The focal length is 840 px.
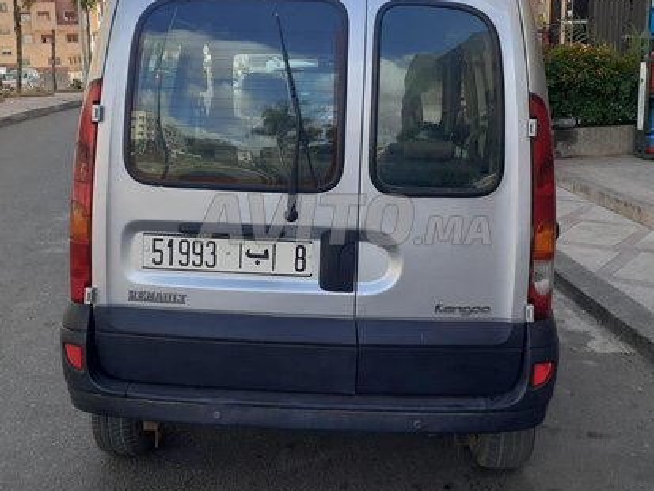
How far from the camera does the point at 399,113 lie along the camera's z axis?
2.78 m

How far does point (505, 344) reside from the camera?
2853mm

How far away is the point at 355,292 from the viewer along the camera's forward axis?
281cm

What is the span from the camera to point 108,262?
2886 mm

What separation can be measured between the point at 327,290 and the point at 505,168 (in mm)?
719

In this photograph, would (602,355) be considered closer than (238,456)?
No

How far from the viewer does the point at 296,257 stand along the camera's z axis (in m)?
2.82

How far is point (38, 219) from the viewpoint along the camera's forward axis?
8346 millimetres

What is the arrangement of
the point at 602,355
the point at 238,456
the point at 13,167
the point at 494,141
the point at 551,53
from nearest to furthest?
the point at 494,141 < the point at 238,456 < the point at 602,355 < the point at 551,53 < the point at 13,167

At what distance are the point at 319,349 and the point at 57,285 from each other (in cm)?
366

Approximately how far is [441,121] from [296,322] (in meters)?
0.83

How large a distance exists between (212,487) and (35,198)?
7096 mm

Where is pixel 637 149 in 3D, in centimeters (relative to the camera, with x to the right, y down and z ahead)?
(383, -118, 1026)

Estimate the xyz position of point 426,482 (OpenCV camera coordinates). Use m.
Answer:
(0.39, 0.93, 3.31)

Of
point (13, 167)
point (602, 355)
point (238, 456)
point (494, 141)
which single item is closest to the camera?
point (494, 141)

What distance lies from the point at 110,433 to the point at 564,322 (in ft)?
9.82

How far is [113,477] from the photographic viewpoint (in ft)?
10.9

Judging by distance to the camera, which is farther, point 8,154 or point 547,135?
point 8,154

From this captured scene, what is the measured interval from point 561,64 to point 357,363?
28.1ft

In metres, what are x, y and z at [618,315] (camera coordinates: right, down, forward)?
(1.73, 0.42, 4.97)

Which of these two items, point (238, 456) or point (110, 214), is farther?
point (238, 456)

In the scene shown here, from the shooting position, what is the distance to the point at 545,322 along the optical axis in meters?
2.90

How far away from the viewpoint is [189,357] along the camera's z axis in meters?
2.89
